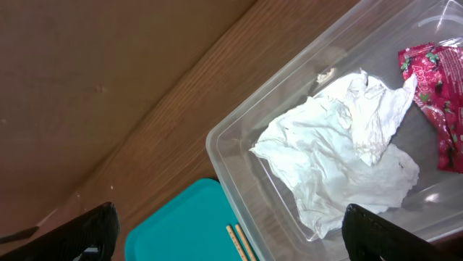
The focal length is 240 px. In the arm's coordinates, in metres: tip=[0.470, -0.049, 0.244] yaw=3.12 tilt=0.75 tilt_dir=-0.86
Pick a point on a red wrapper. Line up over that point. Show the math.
Red wrapper: pixel (430, 61)
Spot straight below the gripper: (328, 174)
Offset right in the image ≈ 0.104 m
Offset up in the image ≈ 0.124 m
Image right, in the arm's axes = (cos(yaw), sin(yaw)) = (cos(3.12), sin(3.12)) = (-1.000, 0.022)
Image up, in the arm's axes = (-sin(yaw), cos(yaw)) = (-0.022, -1.000)
Move = offset right * image right + offset up * image up = 0.104 * (-1.000, 0.022) + 0.124 * (-0.022, -1.000) = (-0.107, -0.122) m
New position = tip + move = (0.470, -0.049) + (-0.107, -0.122) = (0.363, -0.171) m
Distance to move = sqrt((-0.107)^2 + (-0.122)^2) = 0.162 m
Already lined up (within 0.02 m)? 0.162 >= 0.02, so no
